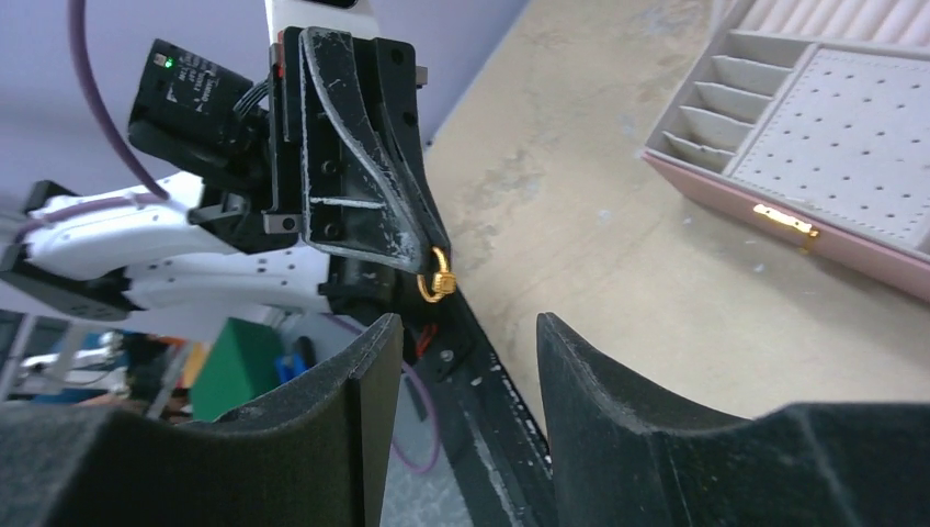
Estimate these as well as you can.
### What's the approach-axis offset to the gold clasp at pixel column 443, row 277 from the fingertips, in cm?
2.5

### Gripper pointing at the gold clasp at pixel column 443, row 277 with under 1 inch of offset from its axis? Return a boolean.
True

